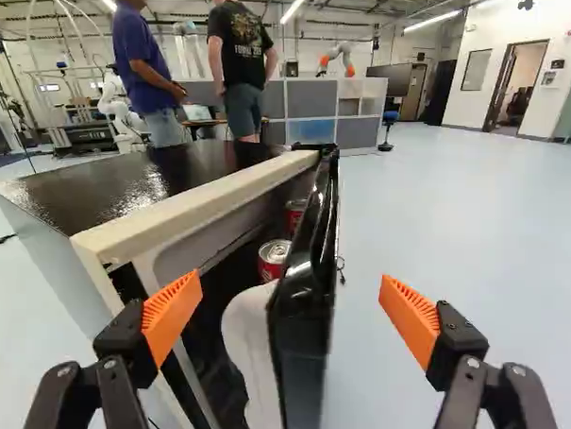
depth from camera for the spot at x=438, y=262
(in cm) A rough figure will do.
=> 139 cm
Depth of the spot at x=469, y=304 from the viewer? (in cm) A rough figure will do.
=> 108 cm
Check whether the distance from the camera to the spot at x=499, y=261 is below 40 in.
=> nope
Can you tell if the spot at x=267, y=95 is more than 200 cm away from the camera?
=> yep
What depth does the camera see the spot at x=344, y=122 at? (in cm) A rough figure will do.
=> 398 cm
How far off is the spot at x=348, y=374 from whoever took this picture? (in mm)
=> 806 mm
